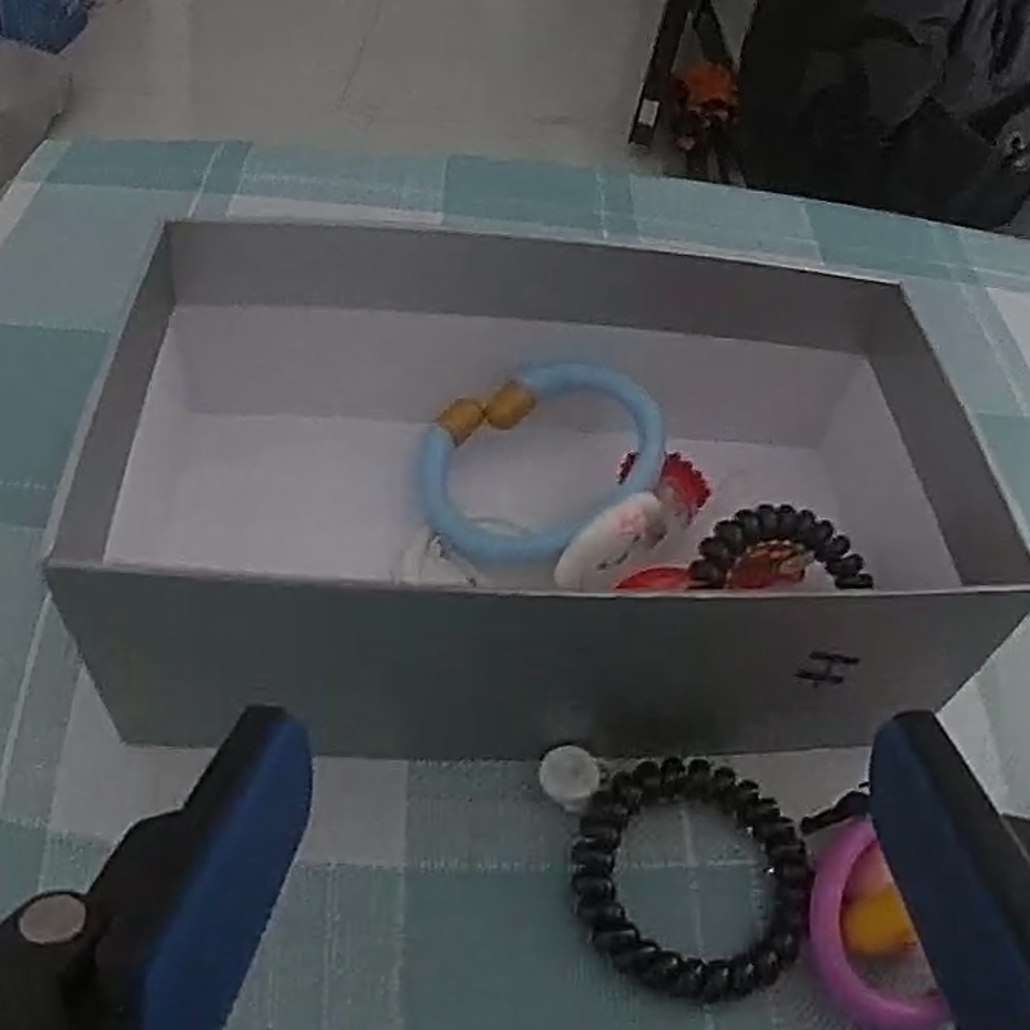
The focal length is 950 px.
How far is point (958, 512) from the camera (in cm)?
19.9
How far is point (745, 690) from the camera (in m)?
0.180
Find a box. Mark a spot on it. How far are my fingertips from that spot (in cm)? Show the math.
Where the fingertips would meet: at (582, 739), depth ≈ 13.1 cm
Box: at (241, 520), depth ≈ 21.6 cm
Ahead = object depth - fingertip depth = 21.6 - 13.1 = 8.5 cm
Right of the fingertips ≈ -8.2 cm
Down from the fingertips ≈ -2.8 cm
Distance = √(ahead² + right² + down²) = √(8.5² + (-8.2)² + (-2.8)²) = 12.1 cm
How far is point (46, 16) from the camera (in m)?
1.046
